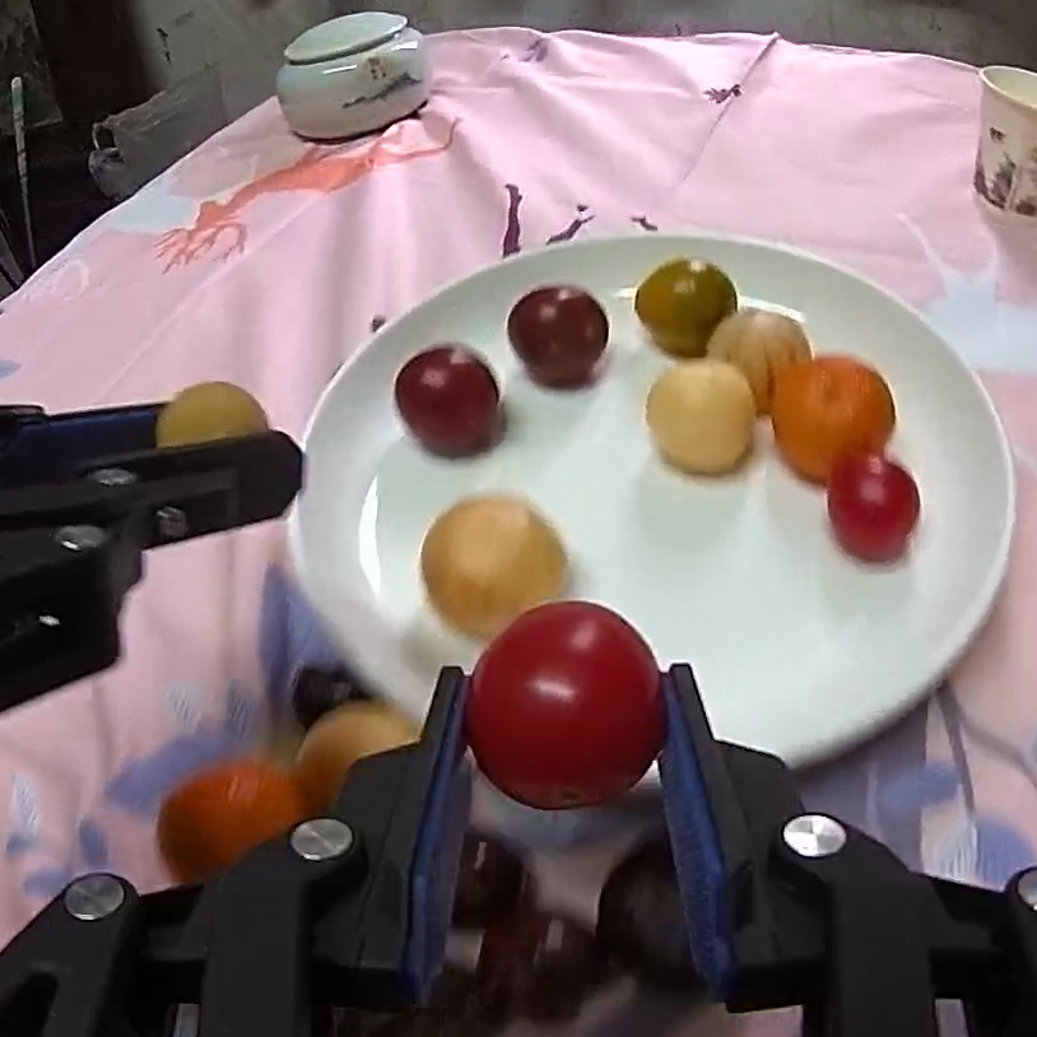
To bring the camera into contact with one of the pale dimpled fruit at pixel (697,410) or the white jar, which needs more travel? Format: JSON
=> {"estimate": "the white jar"}
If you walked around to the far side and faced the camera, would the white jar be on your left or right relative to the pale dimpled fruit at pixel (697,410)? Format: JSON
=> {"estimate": "right"}
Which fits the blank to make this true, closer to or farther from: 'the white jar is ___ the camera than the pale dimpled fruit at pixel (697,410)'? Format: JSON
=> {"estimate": "farther from"}
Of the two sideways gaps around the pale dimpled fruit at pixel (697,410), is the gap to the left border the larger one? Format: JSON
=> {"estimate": "yes"}
